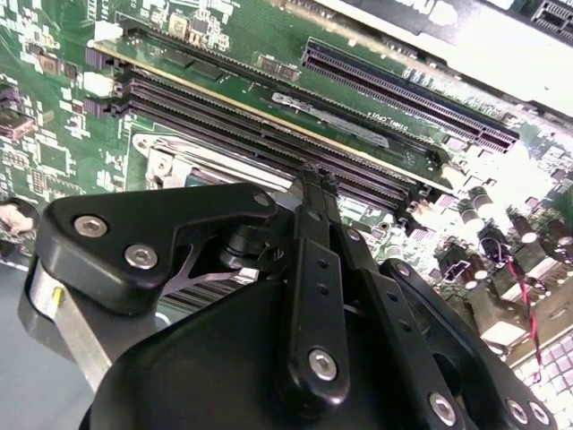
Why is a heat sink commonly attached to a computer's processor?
It draws heat away from the processor so that it does not overheat.
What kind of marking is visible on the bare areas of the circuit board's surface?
White printed markings
distance camera point (x=379, y=29)
Measure in centimetres.
It's about 6.8 cm away.
In terms of depth, which comes first from the camera: the socket at (x=166, y=167) or point (x=97, y=112)?
That's point (x=97, y=112).
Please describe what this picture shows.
A black mechanical gripper with metal screws is positioned over a green computer circuit board that has long dark slots and various electronic components.
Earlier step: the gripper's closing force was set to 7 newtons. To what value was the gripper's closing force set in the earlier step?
7 newtons
